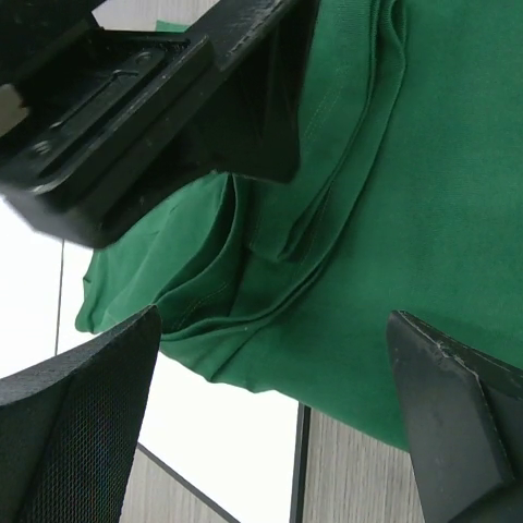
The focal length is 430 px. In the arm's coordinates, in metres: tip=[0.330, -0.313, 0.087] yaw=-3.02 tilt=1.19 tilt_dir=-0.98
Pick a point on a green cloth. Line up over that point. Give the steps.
Green cloth: at (429, 204)
Going straight down, the gripper lands at: (368, 314)
Gap right in the picture ≈ 0.027 m
Gap up in the picture ≈ 0.045 m
Picture right, in the arm's axes = (cos(yaw), sin(yaw)) = (cos(-3.02), sin(-3.02)) = (-0.993, -0.121)
Picture up, in the arm's axes = (-sin(yaw), cos(yaw)) = (0.121, -0.993)
Move = gap right × picture right + gap up × picture up = 0.027 × (-0.993, -0.121) + 0.045 × (0.121, -0.993) = (-0.021, -0.048) m
Goal = tip + move = (0.330, -0.313) + (-0.021, -0.048) = (0.309, -0.361) m
Distance to move = √((-0.021)² + (-0.048)²) = 0.052 m
Already lined up (within 0.02 m)? 0.052 ≥ 0.02, so no
